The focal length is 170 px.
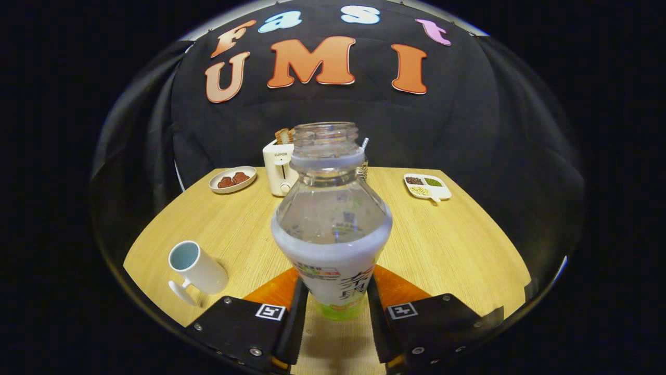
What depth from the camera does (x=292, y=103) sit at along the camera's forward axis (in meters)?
0.581

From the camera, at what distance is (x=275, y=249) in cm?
30.3

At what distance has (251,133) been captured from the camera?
0.671 metres

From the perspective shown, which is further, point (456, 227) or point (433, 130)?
point (433, 130)

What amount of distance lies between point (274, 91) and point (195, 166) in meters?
0.754

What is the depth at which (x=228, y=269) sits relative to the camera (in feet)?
0.798

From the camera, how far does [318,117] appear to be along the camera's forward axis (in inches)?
23.94

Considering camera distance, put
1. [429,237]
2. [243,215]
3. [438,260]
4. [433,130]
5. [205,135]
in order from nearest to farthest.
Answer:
[438,260]
[429,237]
[243,215]
[433,130]
[205,135]

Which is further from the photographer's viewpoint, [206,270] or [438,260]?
[438,260]

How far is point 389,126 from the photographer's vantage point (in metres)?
0.607

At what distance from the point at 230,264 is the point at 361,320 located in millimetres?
257

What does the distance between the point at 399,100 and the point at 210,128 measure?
3.083ft

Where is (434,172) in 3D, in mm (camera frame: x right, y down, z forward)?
(428, -110, 665)

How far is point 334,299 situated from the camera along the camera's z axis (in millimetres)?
100

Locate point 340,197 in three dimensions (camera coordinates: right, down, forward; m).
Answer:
(0.001, 0.001, 0.074)

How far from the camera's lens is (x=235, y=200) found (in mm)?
467

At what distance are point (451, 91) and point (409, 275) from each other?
31.35 inches

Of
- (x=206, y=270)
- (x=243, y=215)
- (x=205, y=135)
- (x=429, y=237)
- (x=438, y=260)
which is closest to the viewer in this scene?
(x=206, y=270)

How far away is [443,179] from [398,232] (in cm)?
44.4

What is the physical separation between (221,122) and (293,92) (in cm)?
43.2

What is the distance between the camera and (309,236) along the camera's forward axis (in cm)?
7.0

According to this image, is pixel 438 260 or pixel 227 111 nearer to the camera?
pixel 438 260

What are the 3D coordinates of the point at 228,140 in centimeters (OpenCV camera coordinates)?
(-55.9, -31.6, 70.3)
